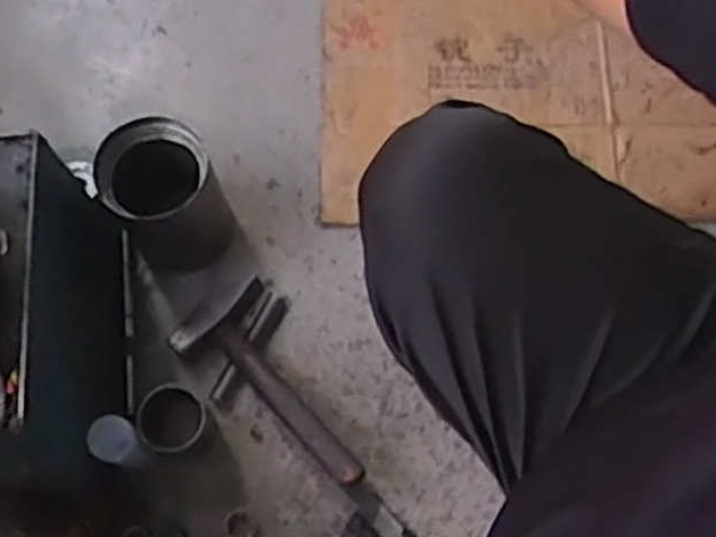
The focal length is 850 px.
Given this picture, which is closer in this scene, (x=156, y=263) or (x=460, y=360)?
(x=460, y=360)

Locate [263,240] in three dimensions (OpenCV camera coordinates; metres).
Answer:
(-0.115, -0.034, 1.036)

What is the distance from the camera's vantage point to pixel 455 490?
0.938 m

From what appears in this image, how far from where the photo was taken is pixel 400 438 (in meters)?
0.960

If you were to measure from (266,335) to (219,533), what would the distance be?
0.734 ft

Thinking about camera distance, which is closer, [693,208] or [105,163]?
[105,163]

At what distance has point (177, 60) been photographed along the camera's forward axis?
112.4 centimetres

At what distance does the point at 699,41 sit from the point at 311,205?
2.487ft

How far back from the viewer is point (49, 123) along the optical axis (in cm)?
110.8

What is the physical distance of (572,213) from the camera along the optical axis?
538mm

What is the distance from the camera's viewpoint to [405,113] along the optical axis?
1.086m

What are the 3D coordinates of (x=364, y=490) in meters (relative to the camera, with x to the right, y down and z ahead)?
(0.008, 0.243, 0.927)

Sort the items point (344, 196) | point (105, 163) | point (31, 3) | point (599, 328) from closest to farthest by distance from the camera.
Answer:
point (599, 328), point (105, 163), point (344, 196), point (31, 3)

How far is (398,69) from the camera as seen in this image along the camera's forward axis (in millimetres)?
1110

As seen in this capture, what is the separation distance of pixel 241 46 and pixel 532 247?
0.709m

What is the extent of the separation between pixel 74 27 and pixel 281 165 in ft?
1.114

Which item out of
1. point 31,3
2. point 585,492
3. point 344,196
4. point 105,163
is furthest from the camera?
point 31,3

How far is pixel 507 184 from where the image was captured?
534 mm

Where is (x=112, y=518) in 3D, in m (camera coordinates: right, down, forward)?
(-0.259, 0.263, 0.898)

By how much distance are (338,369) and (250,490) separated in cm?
16.7

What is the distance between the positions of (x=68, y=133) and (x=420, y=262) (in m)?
0.738

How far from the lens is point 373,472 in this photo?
3.107 feet

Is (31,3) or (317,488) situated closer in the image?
(317,488)
